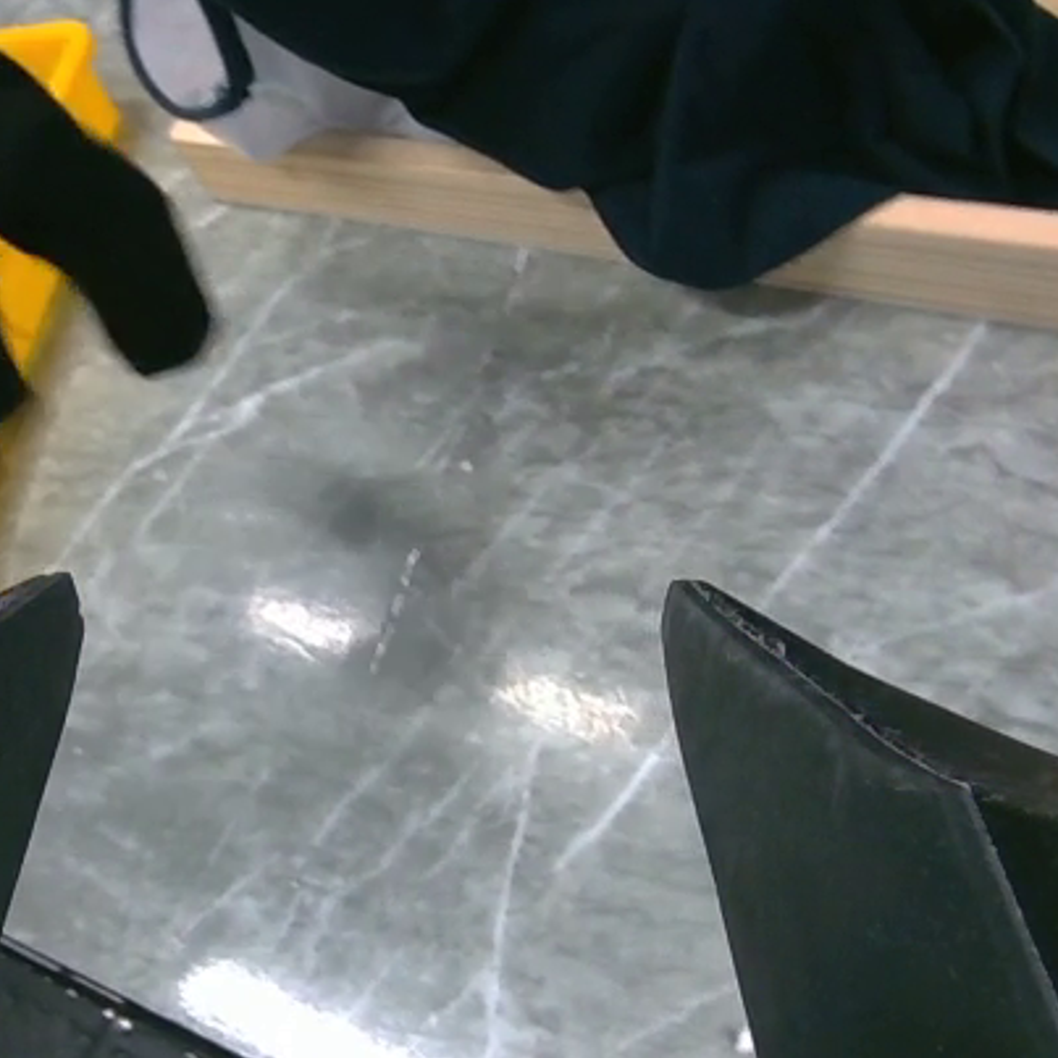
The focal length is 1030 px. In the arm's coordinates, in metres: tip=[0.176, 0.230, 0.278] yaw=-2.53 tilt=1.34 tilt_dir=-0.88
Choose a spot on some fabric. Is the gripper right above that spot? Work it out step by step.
Fabric: at (744, 51)
Where the gripper would land: (637, 834)
Gap right in the picture ~ 0.079 m
Gap up in the picture ~ 0.250 m
Picture right, in the arm's axes = (cos(yaw), sin(yaw)) = (cos(-2.53), sin(-2.53)) = (-0.819, -0.574)
Picture up, in the arm's axes = (-sin(yaw), cos(yaw)) = (0.574, -0.819)
Move = gap right * picture right + gap up * picture up = 0.079 * (-0.819, -0.574) + 0.250 * (0.574, -0.819) = (0.079, -0.250) m
New position = tip + move = (0.176, 0.230) + (0.079, -0.250) = (0.255, -0.020) m
Length of the move = sqrt(0.079**2 + (-0.250)**2) = 0.262 m
Lined up (within 0.02 m)? 0.262 >= 0.02, so no
